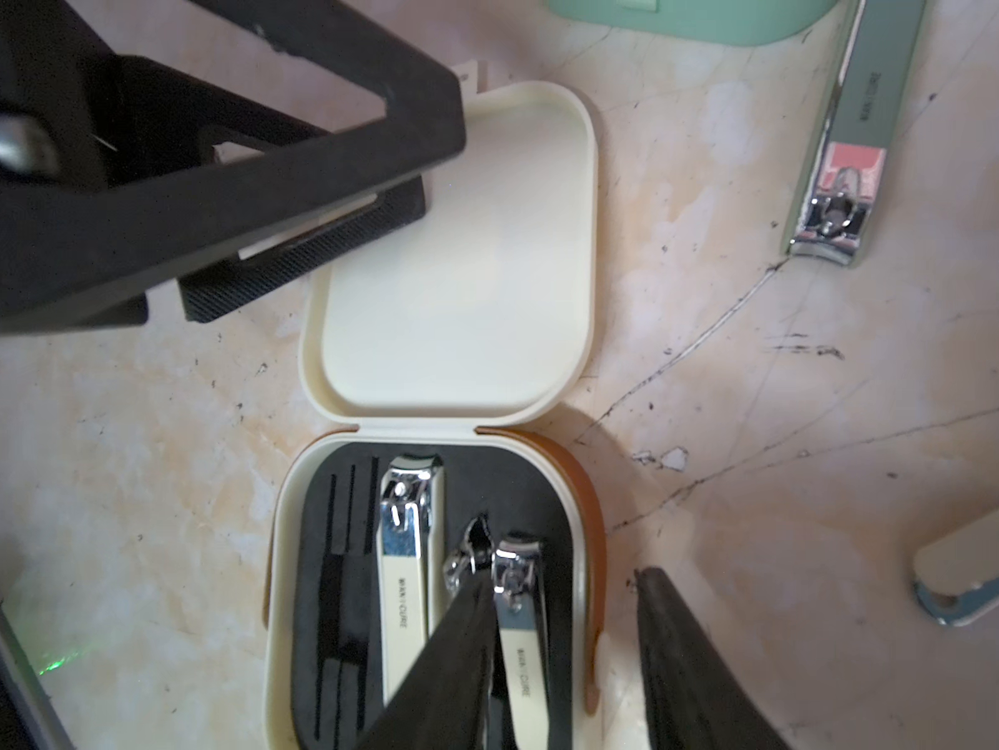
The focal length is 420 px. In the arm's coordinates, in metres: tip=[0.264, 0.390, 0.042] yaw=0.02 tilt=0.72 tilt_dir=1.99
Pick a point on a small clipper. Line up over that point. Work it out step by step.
Small clipper: at (522, 649)
Spot straight below the gripper: (576, 590)
Offset right in the picture ≈ -0.014 m
Offset up in the picture ≈ -0.015 m
Picture right, in the arm's axes = (cos(yaw), sin(yaw)) = (cos(0.02), sin(0.02)) = (1.000, 0.020)
Picture up, in the arm's axes = (-sin(yaw), cos(yaw)) = (-0.020, 1.000)
Move = offset right * picture right + offset up * picture up = -0.014 * (1.000, 0.020) + (-0.015) * (-0.020, 1.000) = (-0.014, -0.015) m
Target = tip + move = (0.264, 0.390) + (-0.014, -0.015) = (0.250, 0.375) m
Distance to move = sqrt((-0.014)^2 + (-0.015)^2) = 0.021 m
Lined up to begin with (within 0.02 m)? 0.021 >= 0.02, so no
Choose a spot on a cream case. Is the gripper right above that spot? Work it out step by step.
Cream case: at (282, 585)
Spot straight below the gripper: (576, 590)
Offset right in the picture ≈ -0.101 m
Offset up in the picture ≈ -0.008 m
Picture right, in the arm's axes = (cos(yaw), sin(yaw)) = (cos(0.02), sin(0.02)) = (1.000, 0.020)
Picture up, in the arm's axes = (-sin(yaw), cos(yaw)) = (-0.020, 1.000)
Move = offset right * picture right + offset up * picture up = -0.101 * (1.000, 0.020) + (-0.008) * (-0.020, 1.000) = (-0.101, -0.010) m
Target = tip + move = (0.264, 0.390) + (-0.101, -0.010) = (0.163, 0.380) m
Distance to move = sqrt((-0.101)^2 + (-0.010)^2) = 0.101 m
Lined up (within 0.02 m)? 0.101 >= 0.02, so no
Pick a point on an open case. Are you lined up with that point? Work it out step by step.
Open case: at (339, 604)
Spot straight below the gripper: (576, 590)
Offset right in the picture ≈ -0.079 m
Offset up in the picture ≈ -0.012 m
Picture right, in the arm's axes = (cos(yaw), sin(yaw)) = (cos(0.02), sin(0.02)) = (1.000, 0.020)
Picture up, in the arm's axes = (-sin(yaw), cos(yaw)) = (-0.020, 1.000)
Move = offset right * picture right + offset up * picture up = -0.079 * (1.000, 0.020) + (-0.012) * (-0.020, 1.000) = (-0.079, -0.014) m
Target = tip + move = (0.264, 0.390) + (-0.079, -0.014) = (0.185, 0.376) m
Distance to move = sqrt((-0.079)^2 + (-0.014)^2) = 0.080 m
Lined up (within 0.02 m)? 0.080 >= 0.02, so no
